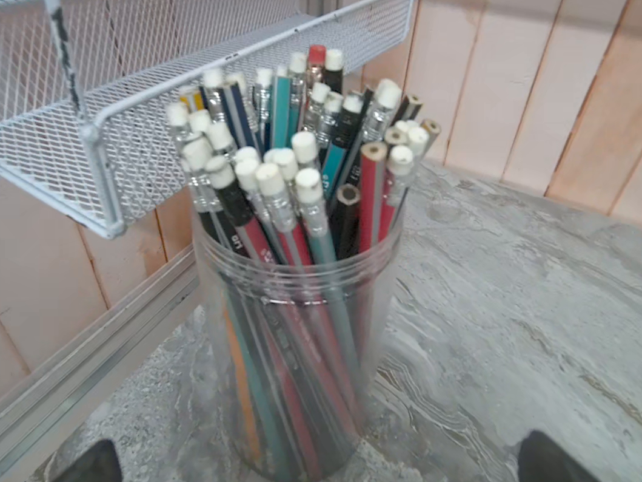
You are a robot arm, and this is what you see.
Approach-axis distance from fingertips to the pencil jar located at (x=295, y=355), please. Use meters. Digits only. 0.066
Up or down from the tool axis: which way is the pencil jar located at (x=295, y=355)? down
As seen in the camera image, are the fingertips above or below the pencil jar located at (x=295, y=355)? below
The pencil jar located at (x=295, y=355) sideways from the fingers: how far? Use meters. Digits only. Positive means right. -0.008
